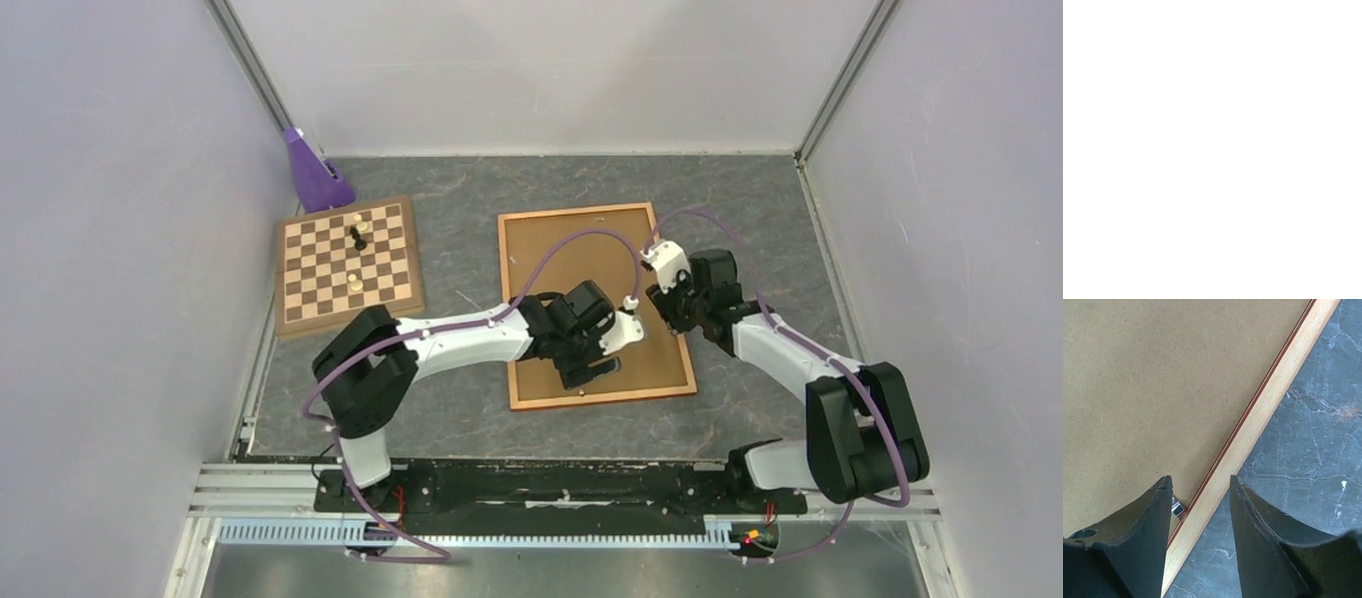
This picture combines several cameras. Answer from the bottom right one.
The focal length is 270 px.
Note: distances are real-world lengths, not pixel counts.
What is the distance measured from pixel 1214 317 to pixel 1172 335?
29 millimetres

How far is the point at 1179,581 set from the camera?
0.20 m

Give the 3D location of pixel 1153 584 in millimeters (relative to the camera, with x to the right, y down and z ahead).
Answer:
(-20, 45, 90)

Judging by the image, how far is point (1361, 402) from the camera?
0.21m

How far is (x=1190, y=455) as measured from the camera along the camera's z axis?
180 millimetres

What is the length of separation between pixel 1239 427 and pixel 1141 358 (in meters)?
0.08

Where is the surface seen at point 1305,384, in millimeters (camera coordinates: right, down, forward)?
(68, -46, 203)

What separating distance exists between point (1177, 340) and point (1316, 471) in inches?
5.49

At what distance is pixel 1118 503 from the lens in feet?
0.56

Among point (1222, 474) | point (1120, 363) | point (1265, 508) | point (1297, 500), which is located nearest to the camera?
point (1265, 508)

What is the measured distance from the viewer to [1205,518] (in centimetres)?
19.0

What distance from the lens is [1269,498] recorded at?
208 millimetres

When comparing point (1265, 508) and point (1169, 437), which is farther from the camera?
point (1169, 437)

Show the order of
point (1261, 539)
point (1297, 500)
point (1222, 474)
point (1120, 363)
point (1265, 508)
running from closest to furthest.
point (1261, 539) < point (1265, 508) < point (1120, 363) < point (1222, 474) < point (1297, 500)

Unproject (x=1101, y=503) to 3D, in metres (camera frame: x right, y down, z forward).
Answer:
(-0.069, 0.035, 0.169)

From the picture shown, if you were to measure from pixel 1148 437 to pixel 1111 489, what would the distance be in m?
0.04

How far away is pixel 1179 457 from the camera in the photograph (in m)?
0.18

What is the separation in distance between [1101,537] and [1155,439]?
0.11 metres

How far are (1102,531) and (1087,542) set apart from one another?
13 mm

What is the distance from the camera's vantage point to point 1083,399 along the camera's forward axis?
160 mm

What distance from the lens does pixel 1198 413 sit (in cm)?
17.7

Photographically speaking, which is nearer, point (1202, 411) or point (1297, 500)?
point (1202, 411)

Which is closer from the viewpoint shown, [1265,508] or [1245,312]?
[1265,508]
